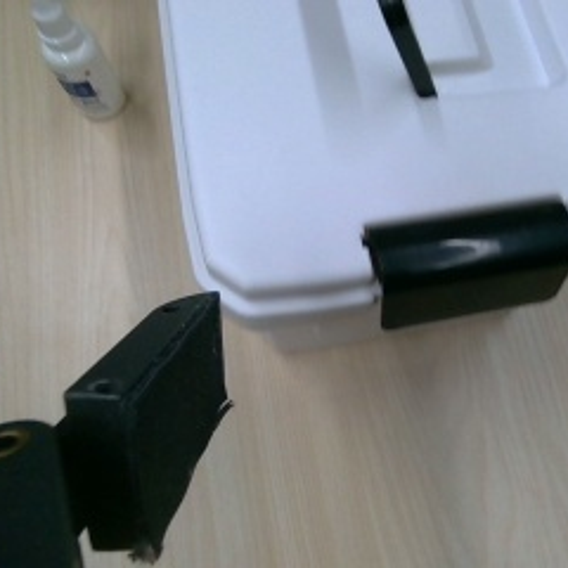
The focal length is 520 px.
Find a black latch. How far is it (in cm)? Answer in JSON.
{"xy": [460, 266], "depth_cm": 16.5}
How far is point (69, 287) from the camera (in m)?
0.30
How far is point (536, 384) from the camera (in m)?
0.30
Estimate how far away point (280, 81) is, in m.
0.18
